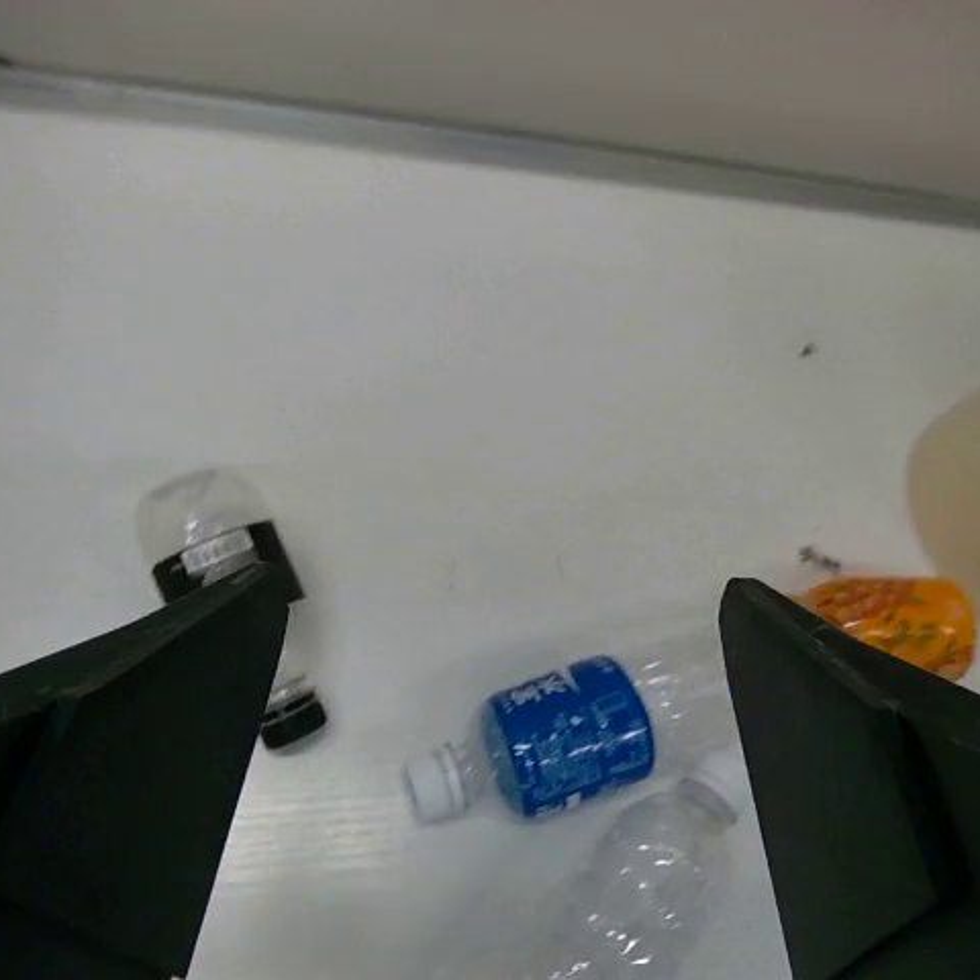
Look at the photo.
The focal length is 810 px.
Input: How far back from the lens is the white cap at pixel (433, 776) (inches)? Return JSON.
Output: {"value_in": 14.2}
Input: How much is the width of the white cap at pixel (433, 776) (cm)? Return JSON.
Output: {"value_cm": 2.4}
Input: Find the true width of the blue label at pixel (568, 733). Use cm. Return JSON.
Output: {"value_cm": 7.3}
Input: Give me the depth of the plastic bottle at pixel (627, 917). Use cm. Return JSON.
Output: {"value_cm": 39.4}
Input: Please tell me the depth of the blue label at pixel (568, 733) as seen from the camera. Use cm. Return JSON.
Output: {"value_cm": 36.7}
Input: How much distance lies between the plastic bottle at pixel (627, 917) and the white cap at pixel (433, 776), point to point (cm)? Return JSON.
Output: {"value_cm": 12.7}
